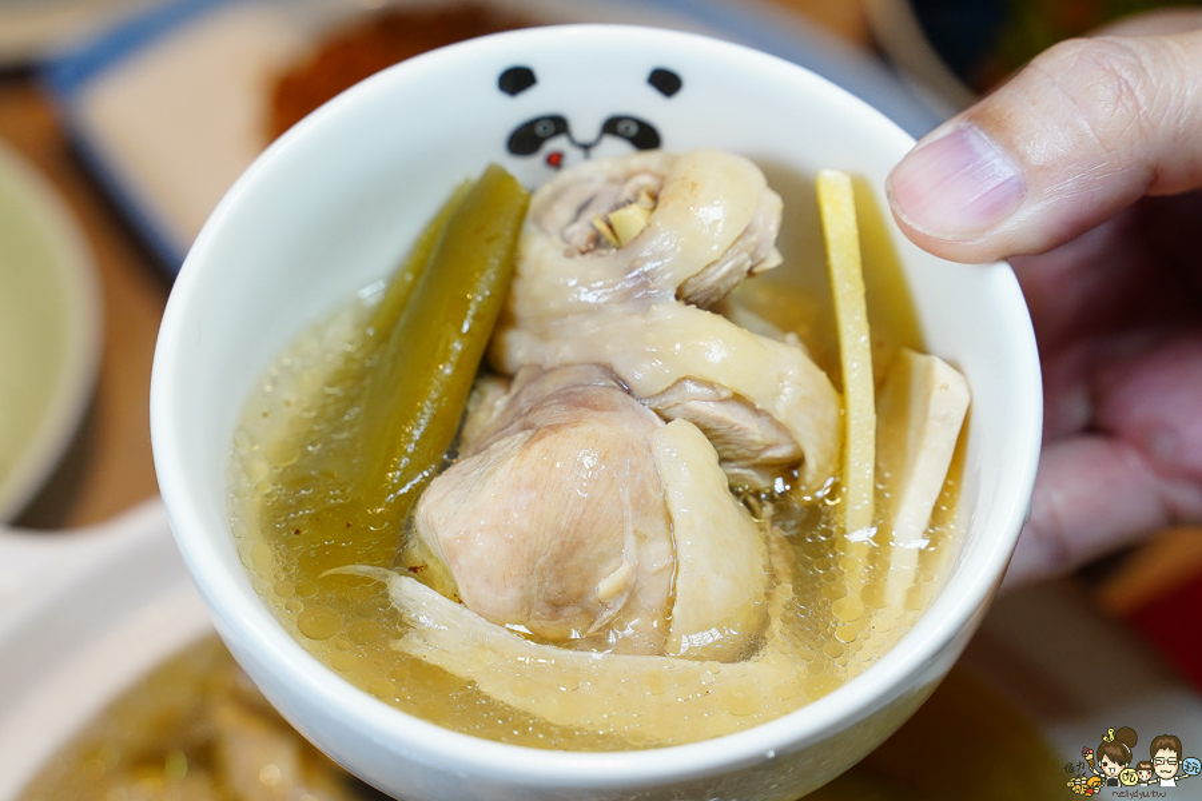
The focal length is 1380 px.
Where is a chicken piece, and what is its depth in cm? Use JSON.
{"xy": [664, 306], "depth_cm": 17.5}
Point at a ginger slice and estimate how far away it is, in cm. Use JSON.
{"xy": [854, 382], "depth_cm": 17.9}
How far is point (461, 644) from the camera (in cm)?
16.1
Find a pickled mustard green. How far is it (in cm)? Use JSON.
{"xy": [401, 382], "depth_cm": 18.2}
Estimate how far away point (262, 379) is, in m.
0.181
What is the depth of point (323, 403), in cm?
19.1
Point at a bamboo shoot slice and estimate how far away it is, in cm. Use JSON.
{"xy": [594, 674], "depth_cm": 15.8}
